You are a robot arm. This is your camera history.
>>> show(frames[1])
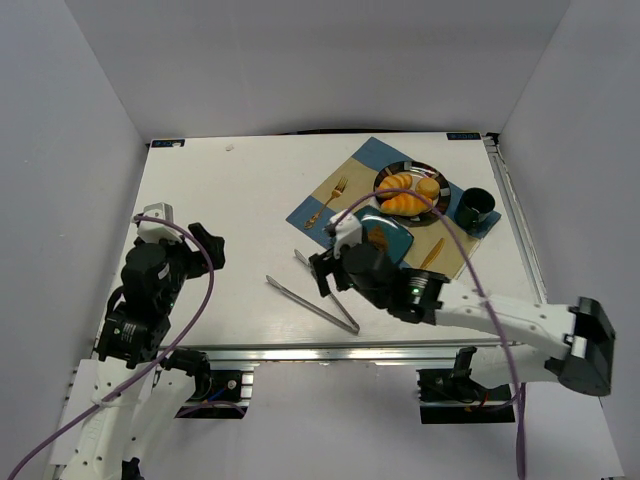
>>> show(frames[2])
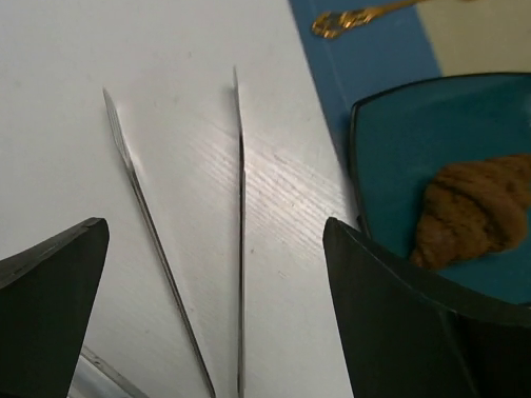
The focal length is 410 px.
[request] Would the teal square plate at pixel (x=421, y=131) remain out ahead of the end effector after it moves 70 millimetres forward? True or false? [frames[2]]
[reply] true
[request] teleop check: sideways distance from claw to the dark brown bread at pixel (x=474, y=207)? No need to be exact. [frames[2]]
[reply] The lateral shift required before the jaws line up with the dark brown bread at pixel (x=474, y=207) is 173 millimetres to the right.
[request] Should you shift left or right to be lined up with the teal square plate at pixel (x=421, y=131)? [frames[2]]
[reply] Measured against the claw, the teal square plate at pixel (x=421, y=131) lies right.
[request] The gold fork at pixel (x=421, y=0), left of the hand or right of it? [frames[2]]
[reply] Compared with the jaws, the gold fork at pixel (x=421, y=0) is off to the right.
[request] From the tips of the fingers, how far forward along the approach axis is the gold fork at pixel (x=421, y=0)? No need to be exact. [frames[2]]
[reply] In the gripper's forward direction, the gap from the tips to the gold fork at pixel (x=421, y=0) measures 286 millimetres.
